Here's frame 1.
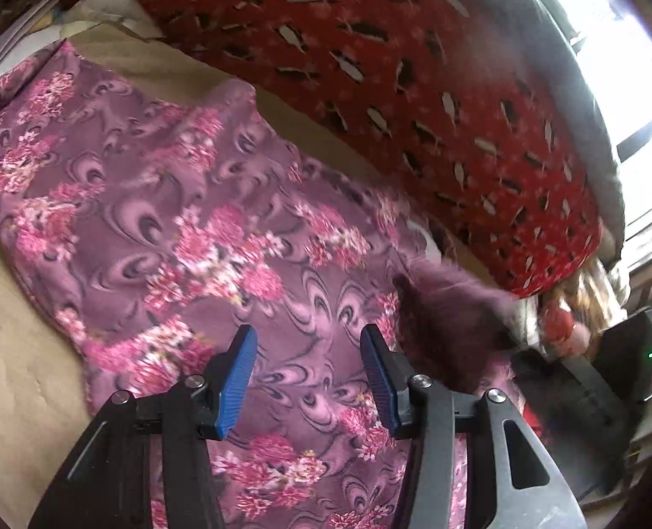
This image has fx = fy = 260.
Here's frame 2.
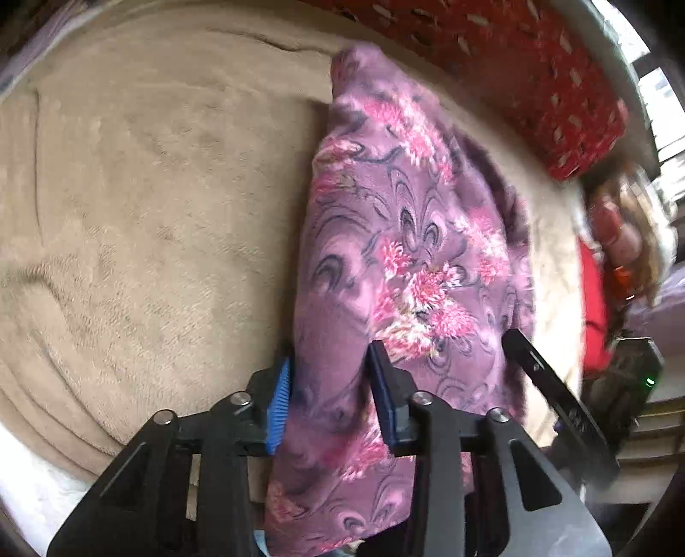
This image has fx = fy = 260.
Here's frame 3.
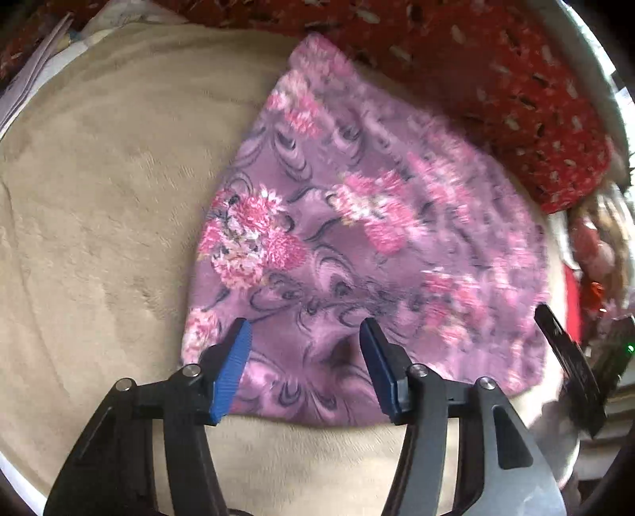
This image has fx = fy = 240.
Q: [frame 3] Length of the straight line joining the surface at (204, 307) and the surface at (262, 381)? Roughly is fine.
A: About 4 cm, straight-line.
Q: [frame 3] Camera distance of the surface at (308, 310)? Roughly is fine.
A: 11 cm from the camera.
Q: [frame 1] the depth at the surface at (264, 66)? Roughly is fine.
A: Looks like 28 cm.
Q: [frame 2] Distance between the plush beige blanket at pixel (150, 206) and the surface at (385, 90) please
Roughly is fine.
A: That's roughly 17 cm.
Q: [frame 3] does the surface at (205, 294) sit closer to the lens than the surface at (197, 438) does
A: no
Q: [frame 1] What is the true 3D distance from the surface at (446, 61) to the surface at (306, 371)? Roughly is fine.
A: It's about 37 cm.
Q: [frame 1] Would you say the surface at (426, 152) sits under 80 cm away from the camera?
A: yes
